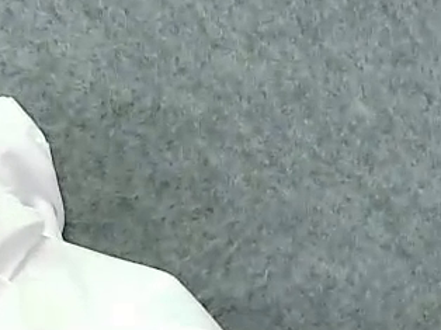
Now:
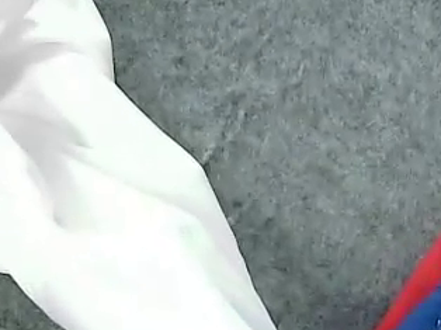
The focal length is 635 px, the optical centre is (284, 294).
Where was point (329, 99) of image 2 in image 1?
[291, 298]
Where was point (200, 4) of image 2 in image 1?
[176, 220]
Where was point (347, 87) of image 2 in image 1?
[308, 287]
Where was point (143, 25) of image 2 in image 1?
[124, 240]
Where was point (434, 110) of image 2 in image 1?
[389, 304]
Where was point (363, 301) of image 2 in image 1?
out of view
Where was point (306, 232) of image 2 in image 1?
out of view
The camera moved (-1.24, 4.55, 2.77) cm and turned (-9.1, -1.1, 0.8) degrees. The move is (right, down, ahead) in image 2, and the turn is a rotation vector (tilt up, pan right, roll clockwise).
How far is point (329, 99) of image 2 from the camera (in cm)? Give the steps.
In image 1: (291, 298)
Lens distortion: small
Without the rotation = (291, 298) rotated by (9.1, 1.1, -0.8) degrees = (303, 196)
Shift in y = 196 − 99 = 97 px
Pixels from centre = 196 − 294 = -98 px
Depth = (focal length × move down − pixels from centre × move ahead) ÷ shift = (635 × 4.55 − (-98) × 2.77) ÷ 97 = (2889.25 − (-271.46)) ÷ 97 = 3160.71 ÷ 97 = 32.6 cm
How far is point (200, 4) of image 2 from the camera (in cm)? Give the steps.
In image 1: (176, 220)
Lens distortion: small
Without the rotation = (176, 220) rotated by (9.1, 1.1, -0.8) degrees = (184, 117)
Shift in y = 117 − 4 = 113 px
Pixels from centre = 117 − 294 = -177 px
Depth = (focal length × move down − pixels from centre × move ahead) ÷ shift = (635 × 4.55 − (-177) × 2.77) ÷ 113 = (2889.25 − (-490.29)) ÷ 113 = 3379.54 ÷ 113 = 29.9 cm
